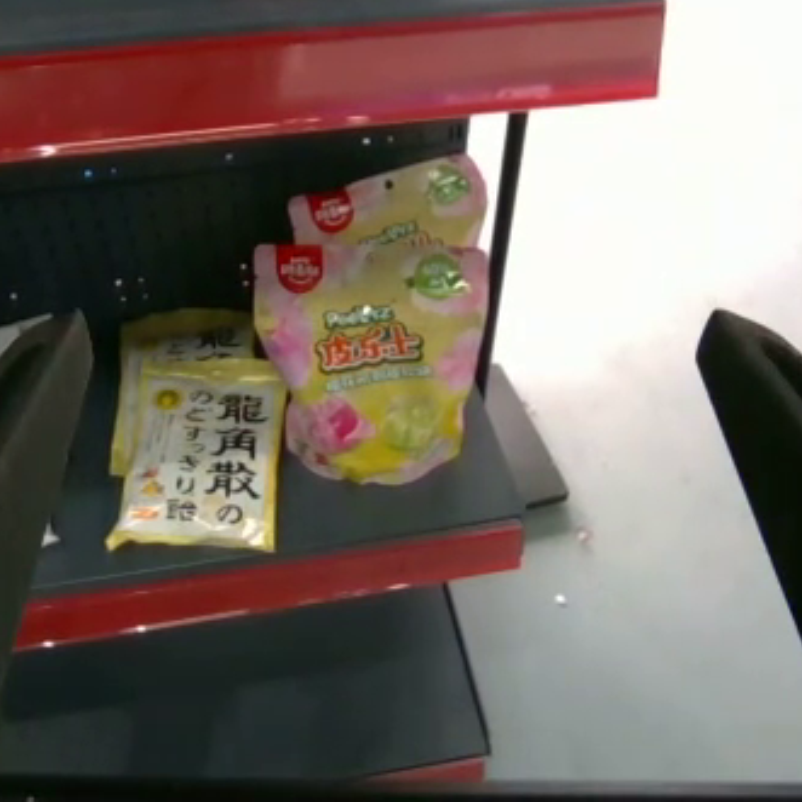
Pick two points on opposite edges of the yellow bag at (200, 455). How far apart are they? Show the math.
Actual size ≈ 11.8 cm
Endpoints: (133, 450), (276, 461)
Size in the image = √((276 − 133)² + (461 − 450)²) = 143 px
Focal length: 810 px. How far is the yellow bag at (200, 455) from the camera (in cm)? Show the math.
Distance = focal length × actual size ÷ size in the image = 810 × 11.8 ÷ 143 = 66.8 cm
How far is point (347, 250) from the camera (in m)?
0.59
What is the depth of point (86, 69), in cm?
30.6
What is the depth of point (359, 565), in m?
0.64
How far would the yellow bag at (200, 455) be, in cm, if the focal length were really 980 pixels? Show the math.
Distance = focal length × actual size ÷ size in the image = 980 × 11.8 ÷ 143 = 80.9 cm
